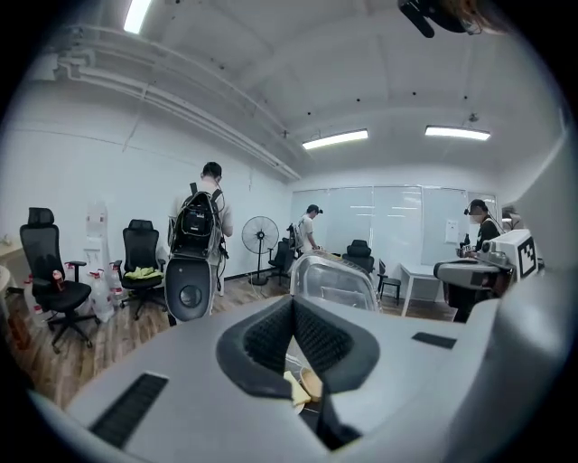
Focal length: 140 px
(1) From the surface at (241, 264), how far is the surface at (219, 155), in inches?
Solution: 91.2 inches.
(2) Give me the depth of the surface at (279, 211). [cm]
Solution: 382.7 centimeters.
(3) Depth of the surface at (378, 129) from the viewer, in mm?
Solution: 2277 millimeters.
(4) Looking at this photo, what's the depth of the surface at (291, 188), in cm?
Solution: 389.4 centimeters.
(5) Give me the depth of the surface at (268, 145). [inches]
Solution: 117.8 inches.
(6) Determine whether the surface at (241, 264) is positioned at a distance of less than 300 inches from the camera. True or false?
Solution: True.
